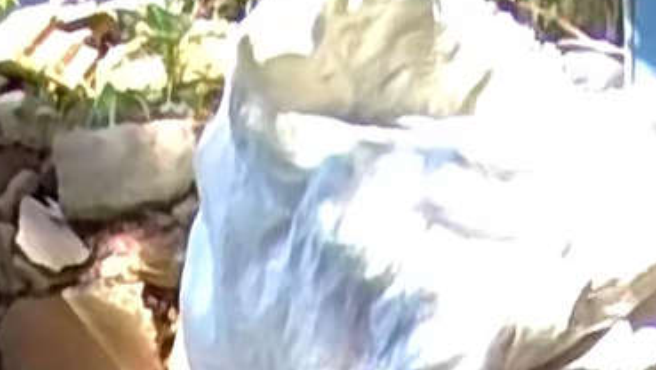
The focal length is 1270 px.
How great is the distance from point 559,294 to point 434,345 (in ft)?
0.423

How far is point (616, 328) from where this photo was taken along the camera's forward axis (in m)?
1.187

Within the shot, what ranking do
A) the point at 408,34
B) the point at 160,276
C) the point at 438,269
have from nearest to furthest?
the point at 438,269, the point at 408,34, the point at 160,276

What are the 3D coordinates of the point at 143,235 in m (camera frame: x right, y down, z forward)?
(-0.280, 0.078, 1.965)

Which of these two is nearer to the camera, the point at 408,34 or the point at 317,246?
the point at 317,246

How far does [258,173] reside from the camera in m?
1.200

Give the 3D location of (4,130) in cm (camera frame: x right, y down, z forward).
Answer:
(-51.8, -8.5, 210.4)

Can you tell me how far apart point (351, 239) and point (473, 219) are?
119mm

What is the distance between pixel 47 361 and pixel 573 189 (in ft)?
3.577

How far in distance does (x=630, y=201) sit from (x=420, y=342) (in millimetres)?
247

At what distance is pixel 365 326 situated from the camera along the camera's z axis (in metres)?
1.151

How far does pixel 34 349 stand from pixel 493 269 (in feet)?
3.543

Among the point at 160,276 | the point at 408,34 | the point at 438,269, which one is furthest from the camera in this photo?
the point at 160,276

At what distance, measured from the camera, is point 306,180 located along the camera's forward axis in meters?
1.207

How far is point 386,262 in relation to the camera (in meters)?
1.155

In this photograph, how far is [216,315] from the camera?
1221mm

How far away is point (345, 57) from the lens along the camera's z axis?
4.581 feet

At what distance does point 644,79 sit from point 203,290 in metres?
0.490

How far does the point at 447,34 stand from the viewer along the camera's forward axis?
1.444 m

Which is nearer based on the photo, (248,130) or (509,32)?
(248,130)

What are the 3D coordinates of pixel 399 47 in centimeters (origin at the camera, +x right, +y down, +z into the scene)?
(7.9, -15.1, 141.5)

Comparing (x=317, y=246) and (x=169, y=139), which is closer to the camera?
(x=317, y=246)

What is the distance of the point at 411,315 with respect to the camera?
3.735 ft
